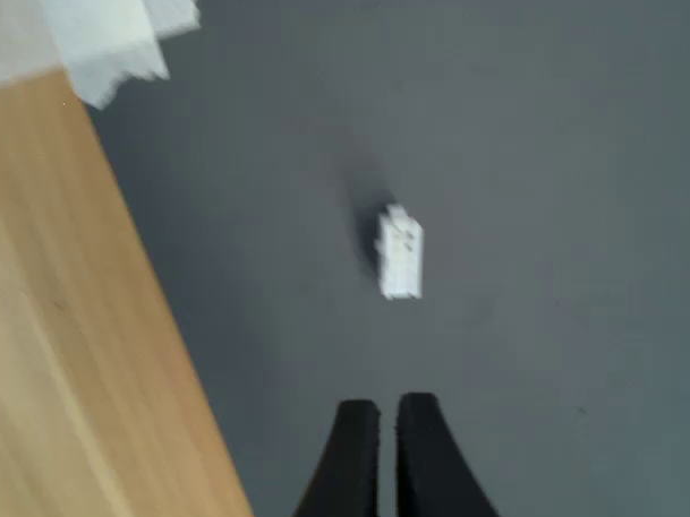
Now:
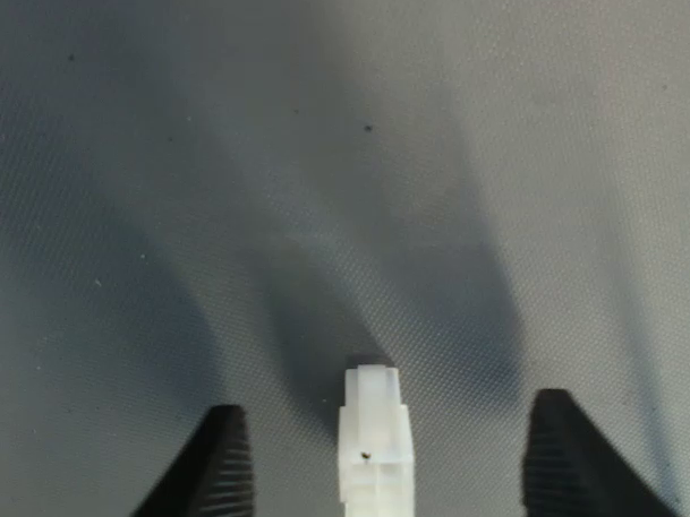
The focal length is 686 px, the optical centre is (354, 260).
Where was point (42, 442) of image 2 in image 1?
[215, 257]
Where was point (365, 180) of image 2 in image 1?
[398, 105]
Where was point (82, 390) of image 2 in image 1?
[243, 223]
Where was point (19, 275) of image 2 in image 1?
[222, 153]
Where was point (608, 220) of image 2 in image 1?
[512, 129]
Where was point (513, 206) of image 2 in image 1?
[468, 121]
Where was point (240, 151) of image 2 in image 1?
[340, 89]
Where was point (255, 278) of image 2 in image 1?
[341, 158]
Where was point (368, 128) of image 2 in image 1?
[400, 80]
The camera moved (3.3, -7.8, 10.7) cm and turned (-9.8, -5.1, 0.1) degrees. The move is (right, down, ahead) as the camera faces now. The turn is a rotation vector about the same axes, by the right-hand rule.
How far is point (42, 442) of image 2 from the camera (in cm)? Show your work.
In image 1: (215, 257)
Lens distortion: small
Corrected for the turn = (215, 257) rotated by (9.8, 5.1, -0.1) degrees = (276, 139)
Disparity in y = 139 - 442 = -303 px
Pixels from centre = 139 - 260 = -121 px
Depth = (focal length * move down - pixels from centre * move ahead) / disparity = (686 * (-7.8) - (-121) * 10.7) / (-303) = (-5350.8 - (-1294.7)) / (-303) = -4056.1 / (-303) = 13.4 cm
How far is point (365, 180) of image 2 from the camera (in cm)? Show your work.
In image 1: (398, 105)
Lens distortion: small
Corrected for the turn = (398, 105) rotated by (9.8, 5.1, -0.1) degrees = (464, -27)
Disparity in y = -27 - 180 = -207 px
Pixels from centre = -27 - 260 = -287 px
Depth = (focal length * move down - pixels from centre * move ahead) / disparity = (686 * (-7.8) - (-287) * 10.7) / (-207) = (-5350.8 - (-3070.9)) / (-207) = -2279.9 / (-207) = 11.0 cm
